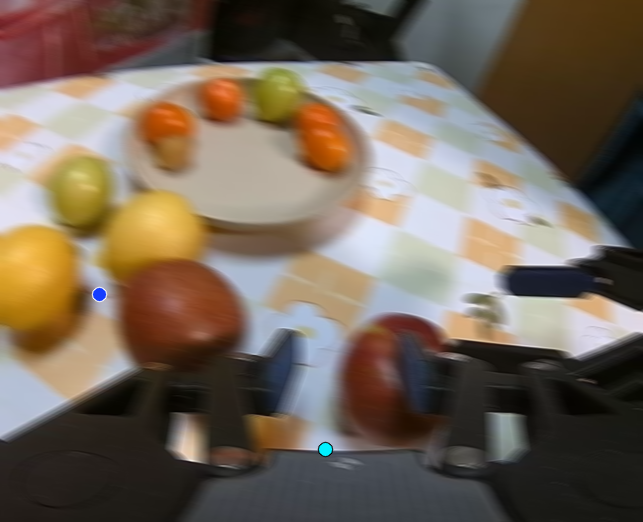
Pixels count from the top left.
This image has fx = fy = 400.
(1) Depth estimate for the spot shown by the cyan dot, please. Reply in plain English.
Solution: That's 19.2 cm.
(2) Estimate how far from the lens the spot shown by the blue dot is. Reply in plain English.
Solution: About 21.7 cm from the camera.
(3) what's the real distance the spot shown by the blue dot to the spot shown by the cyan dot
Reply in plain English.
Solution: Approximately 15.9 cm.
